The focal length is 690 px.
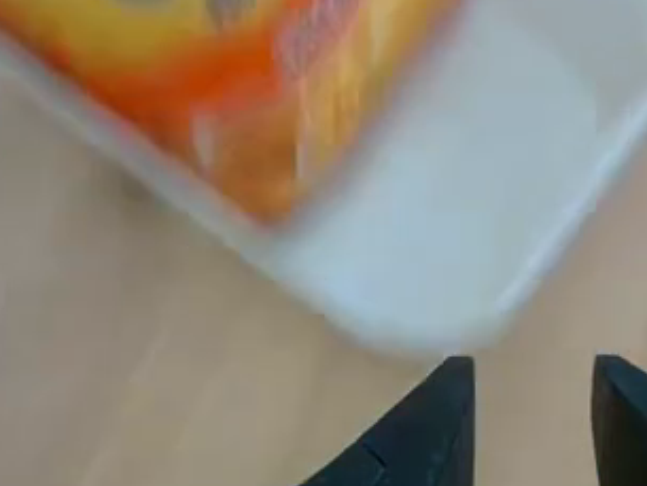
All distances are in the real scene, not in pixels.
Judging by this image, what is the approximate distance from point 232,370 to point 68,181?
0.081 meters

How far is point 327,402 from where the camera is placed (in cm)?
21.5

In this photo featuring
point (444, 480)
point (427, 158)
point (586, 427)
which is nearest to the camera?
point (444, 480)

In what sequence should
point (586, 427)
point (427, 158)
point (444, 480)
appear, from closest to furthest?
point (444, 480) < point (586, 427) < point (427, 158)

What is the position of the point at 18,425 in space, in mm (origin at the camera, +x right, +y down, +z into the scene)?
(-86, 53, 218)

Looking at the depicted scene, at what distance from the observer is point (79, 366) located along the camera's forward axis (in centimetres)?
22.2

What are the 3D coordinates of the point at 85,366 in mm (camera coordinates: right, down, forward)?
(-69, 37, 222)

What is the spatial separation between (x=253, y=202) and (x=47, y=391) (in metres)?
0.081

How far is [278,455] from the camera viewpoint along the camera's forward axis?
211 millimetres

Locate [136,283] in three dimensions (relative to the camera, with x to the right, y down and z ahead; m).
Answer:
(-0.056, 0.013, 0.229)

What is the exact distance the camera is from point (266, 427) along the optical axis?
0.214 metres

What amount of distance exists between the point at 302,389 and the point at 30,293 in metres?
0.087

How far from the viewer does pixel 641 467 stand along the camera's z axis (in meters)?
0.075

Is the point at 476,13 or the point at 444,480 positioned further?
the point at 476,13

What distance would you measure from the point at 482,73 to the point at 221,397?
144 mm

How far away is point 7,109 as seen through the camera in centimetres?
24.9

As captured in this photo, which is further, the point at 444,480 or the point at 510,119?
the point at 510,119

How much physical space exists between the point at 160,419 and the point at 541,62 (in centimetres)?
17.9

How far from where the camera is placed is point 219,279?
0.228 m

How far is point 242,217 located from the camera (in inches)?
8.95

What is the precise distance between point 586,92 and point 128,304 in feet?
0.570

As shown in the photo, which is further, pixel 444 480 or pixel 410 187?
pixel 410 187

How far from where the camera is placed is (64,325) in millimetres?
226
